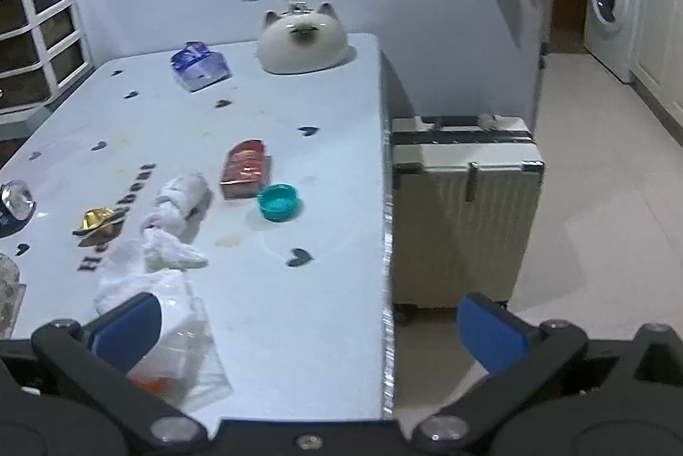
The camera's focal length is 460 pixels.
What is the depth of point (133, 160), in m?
0.69
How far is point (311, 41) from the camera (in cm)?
82.3
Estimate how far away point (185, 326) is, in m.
0.39
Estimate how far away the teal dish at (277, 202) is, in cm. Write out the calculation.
Physical size ≈ 4.8 cm
Edges: (258, 206), (298, 199)
Apparent size = √((298 − 258)² + (206 − 199)²) = 41 px
Depth = focal length × physical size / apparent size = 460 × 4.8 / 41 = 53.9 cm
